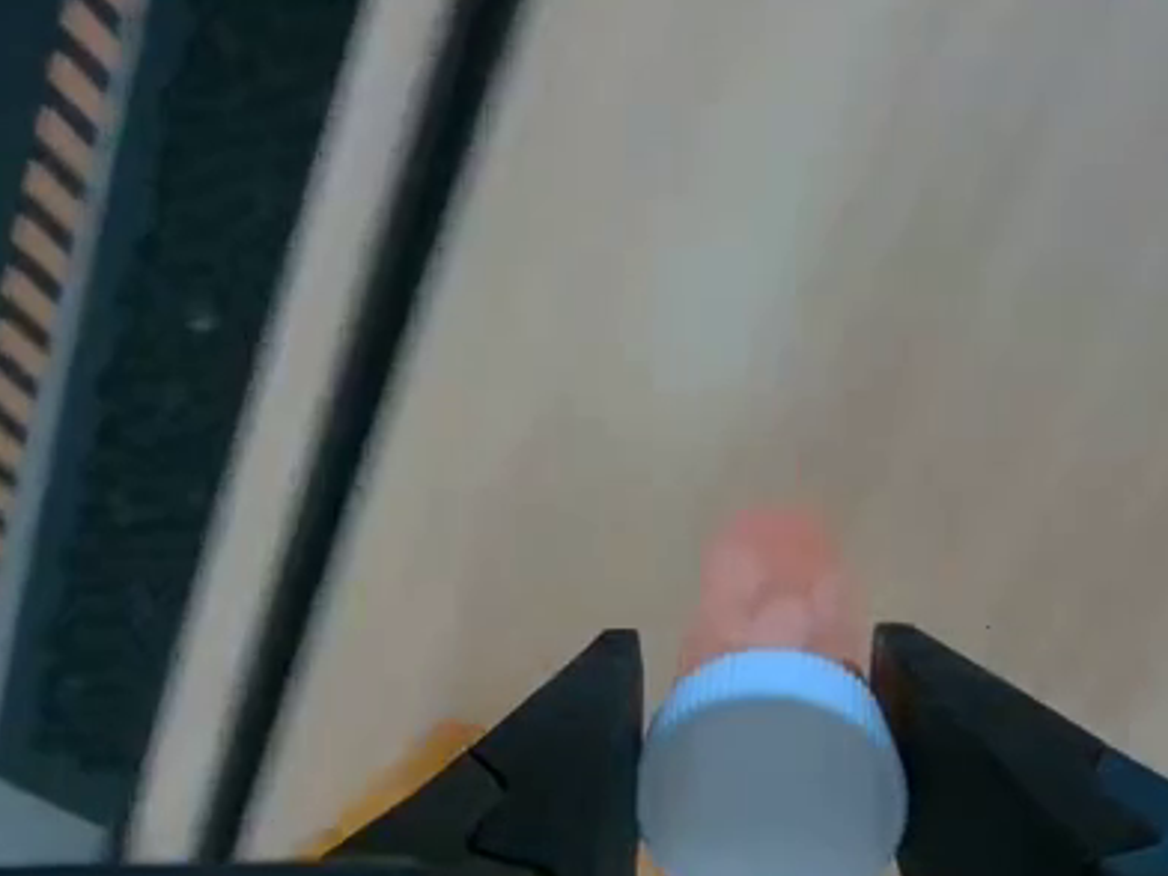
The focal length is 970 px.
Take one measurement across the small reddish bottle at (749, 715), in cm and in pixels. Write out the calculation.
Real span ≈ 2.0 cm
Edge pixels: (659, 715), (880, 715)
Span in the image = 880 - 659 = 221 px
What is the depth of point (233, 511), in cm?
20.9
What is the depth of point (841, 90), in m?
0.154
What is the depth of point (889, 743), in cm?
8.7
